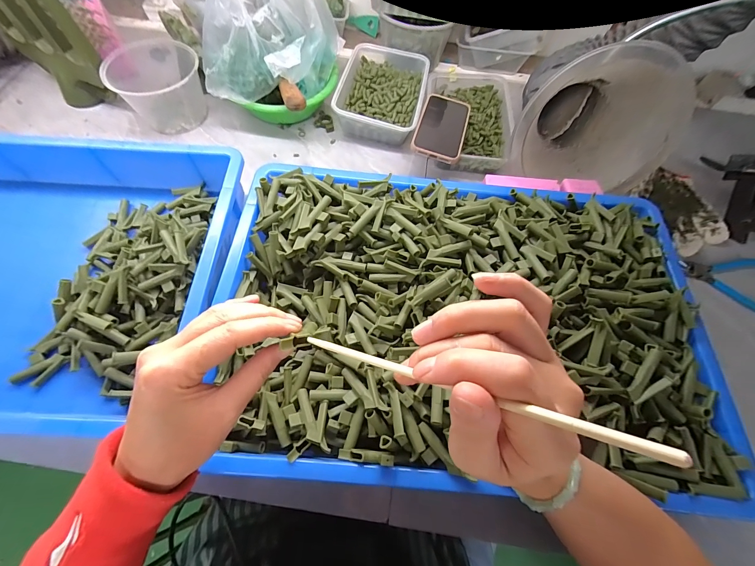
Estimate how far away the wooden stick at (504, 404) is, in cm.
15.7
